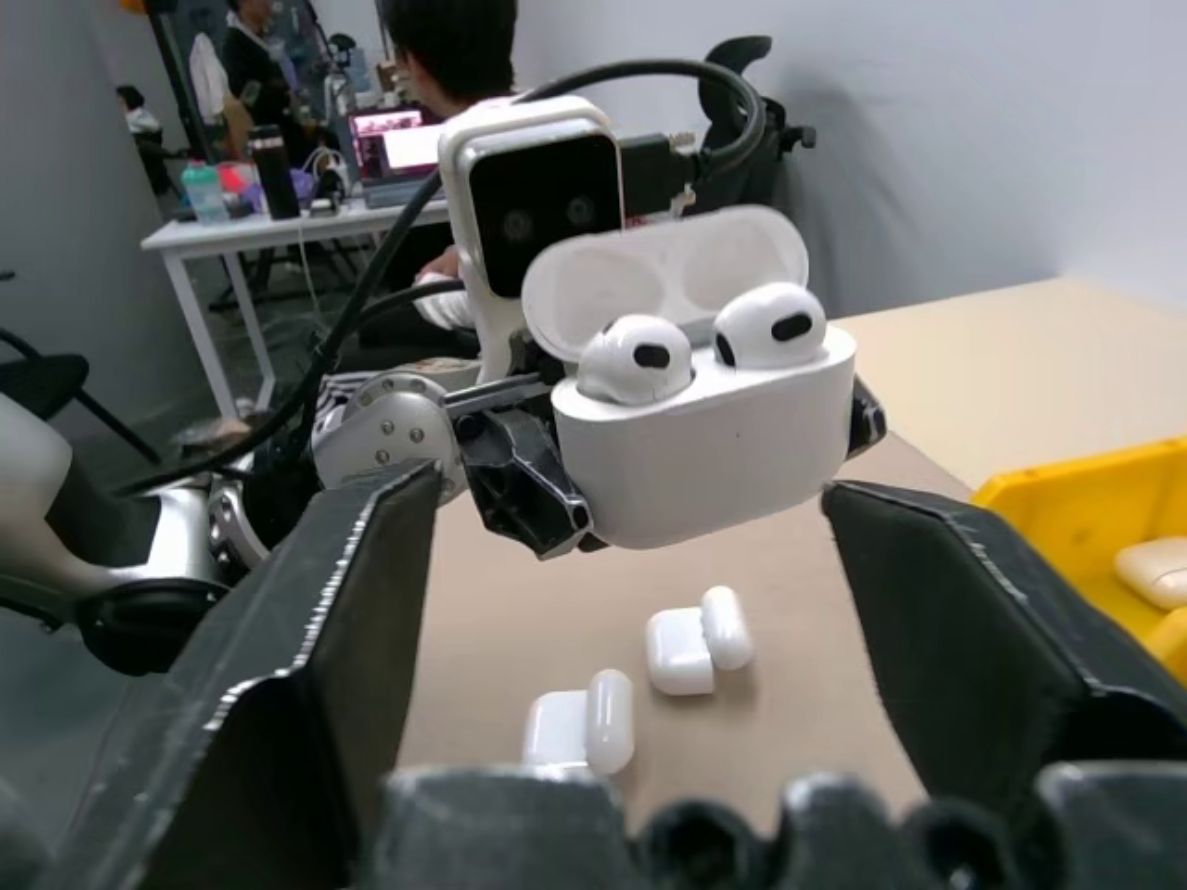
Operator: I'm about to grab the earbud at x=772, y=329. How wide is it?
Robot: 0.8 inches
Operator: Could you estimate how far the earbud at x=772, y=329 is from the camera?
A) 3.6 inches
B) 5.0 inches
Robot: B)
